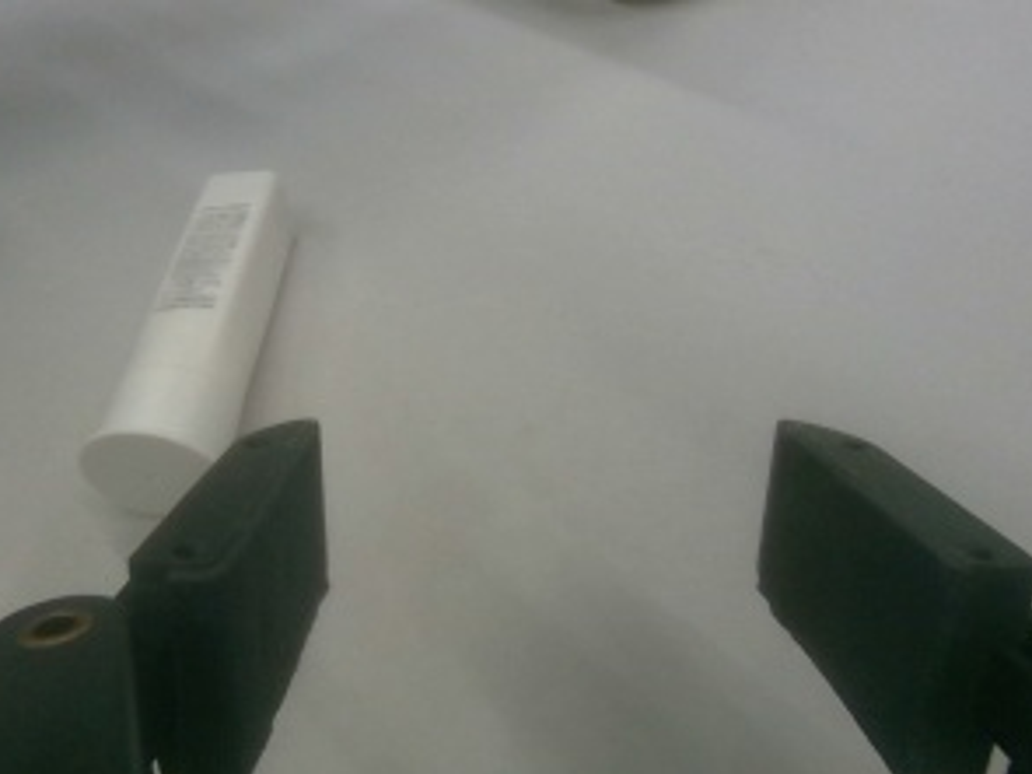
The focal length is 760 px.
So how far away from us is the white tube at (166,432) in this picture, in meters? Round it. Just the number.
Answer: 0.14
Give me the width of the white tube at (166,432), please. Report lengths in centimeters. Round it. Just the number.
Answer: 2
